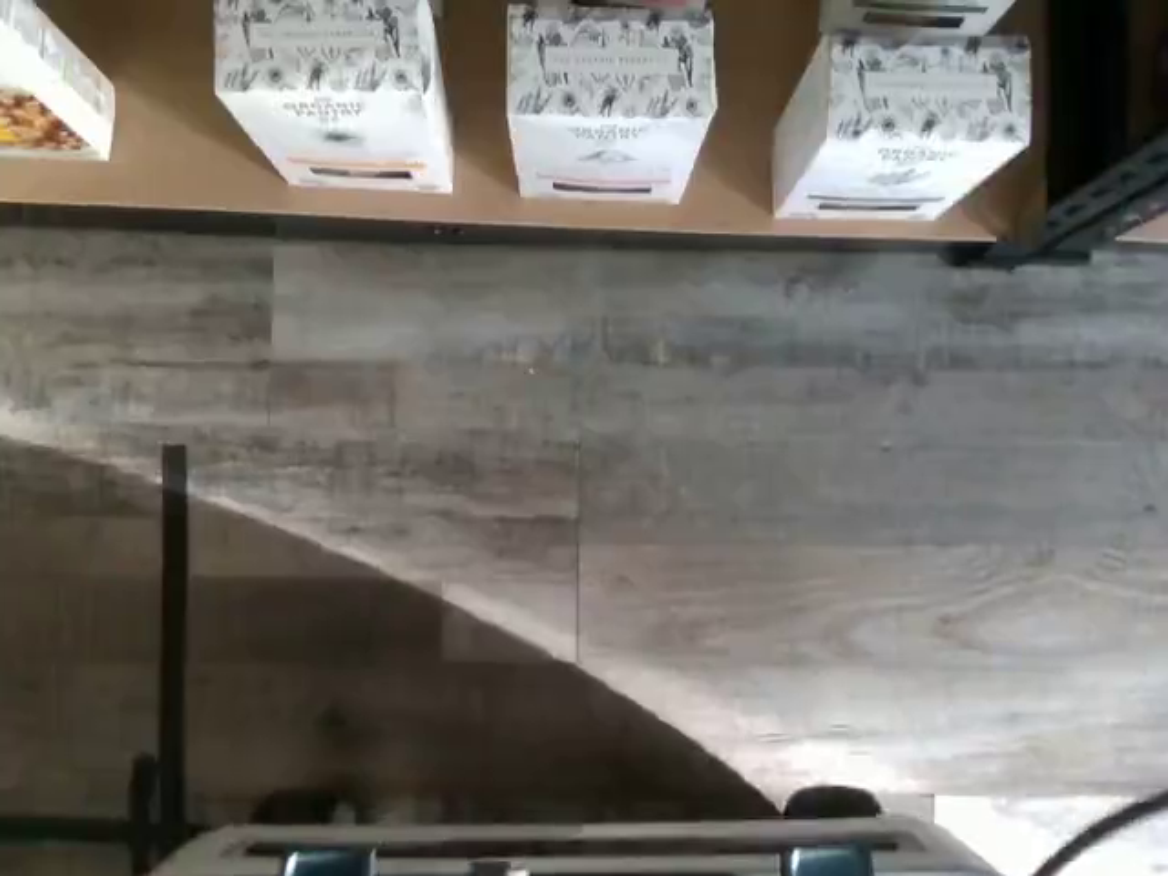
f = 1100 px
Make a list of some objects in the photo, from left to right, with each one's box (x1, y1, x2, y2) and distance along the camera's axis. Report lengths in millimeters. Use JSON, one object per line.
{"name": "white tea box", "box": [0, 0, 115, 161], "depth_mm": 719}
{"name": "white tea box", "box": [215, 0, 453, 193], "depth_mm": 638}
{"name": "white tea box", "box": [507, 4, 717, 203], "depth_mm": 641}
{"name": "white tea box", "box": [774, 33, 1031, 221], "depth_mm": 642}

